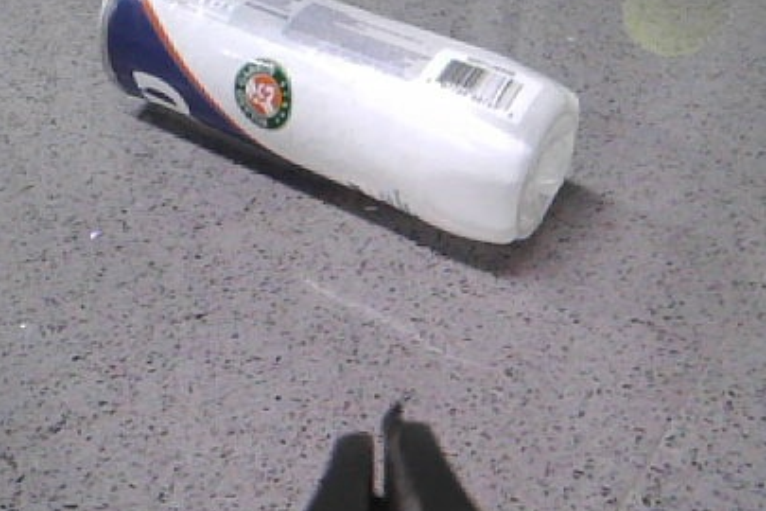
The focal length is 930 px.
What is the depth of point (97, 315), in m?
0.35
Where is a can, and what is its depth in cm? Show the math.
Pixel: (418, 118)
Edge pixels: (301, 165), (367, 13)
Apparent size = sqrt((367 - 301)**2 + (165 - 13)**2) = 166 px
Actual size ~ 6.9 cm
Depth = focal length * actual size / apparent size = 930 * 6.9 / 166 = 38.7 cm
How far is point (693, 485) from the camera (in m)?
0.30
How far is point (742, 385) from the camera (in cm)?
33.8
